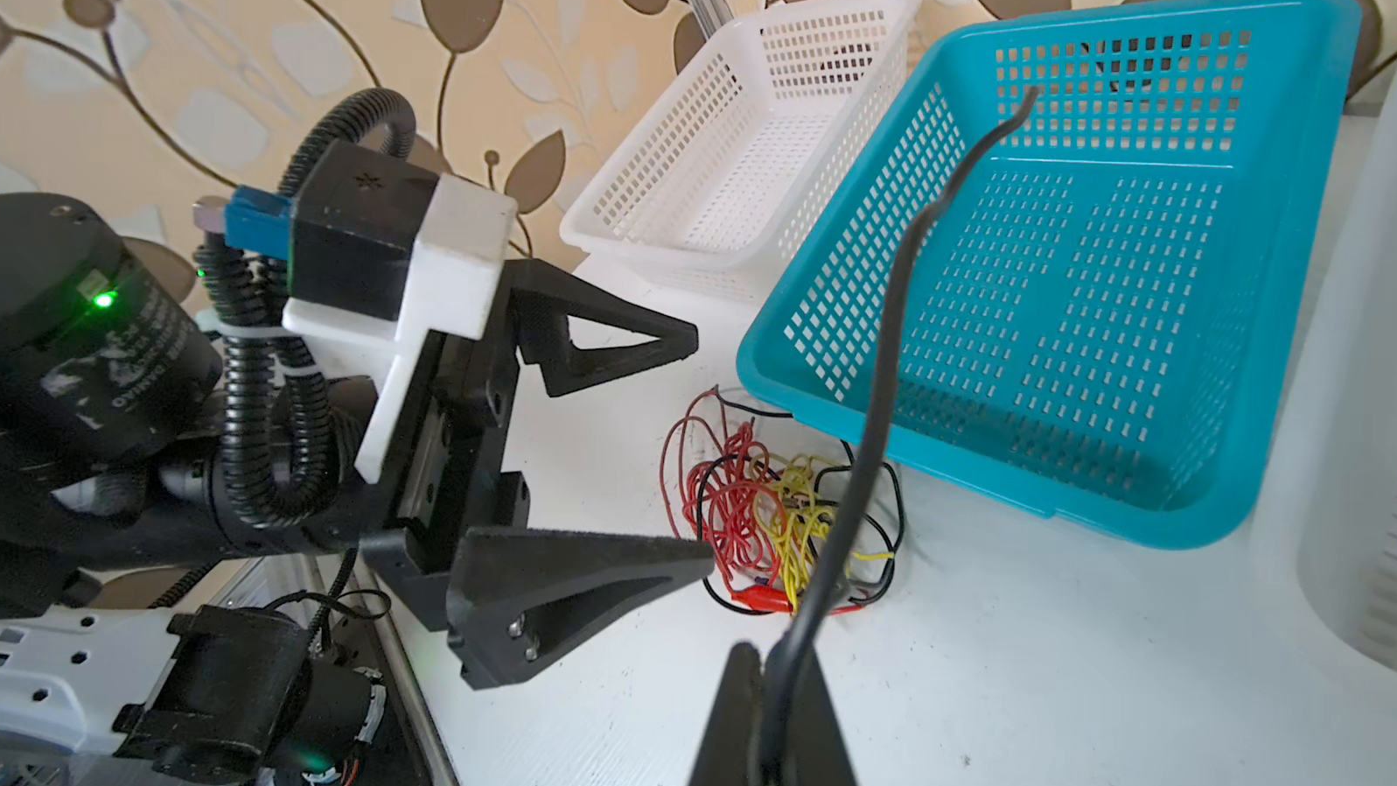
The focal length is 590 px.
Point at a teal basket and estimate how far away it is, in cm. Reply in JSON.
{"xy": [1112, 265], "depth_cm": 42.0}
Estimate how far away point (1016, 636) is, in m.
0.317
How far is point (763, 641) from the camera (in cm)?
37.1
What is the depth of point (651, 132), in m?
0.639
